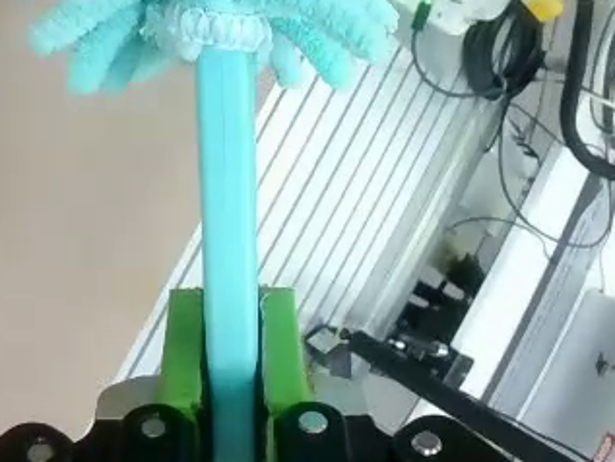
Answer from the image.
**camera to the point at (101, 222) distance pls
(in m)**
0.409

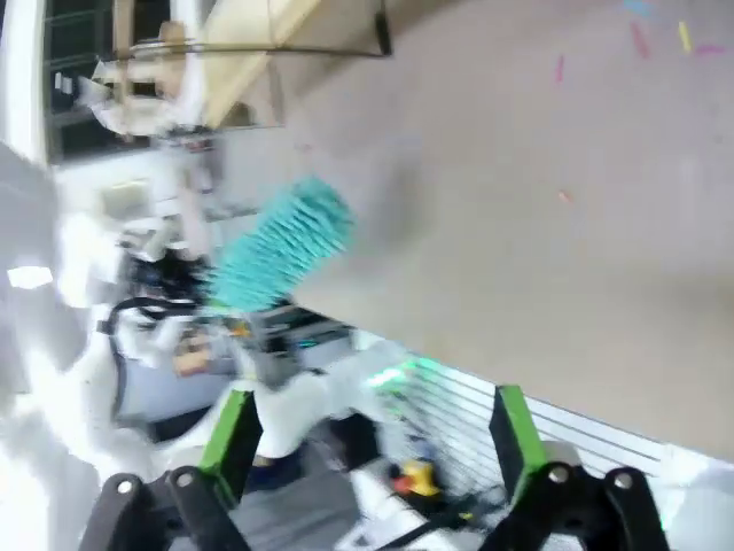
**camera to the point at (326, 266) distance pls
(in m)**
0.830

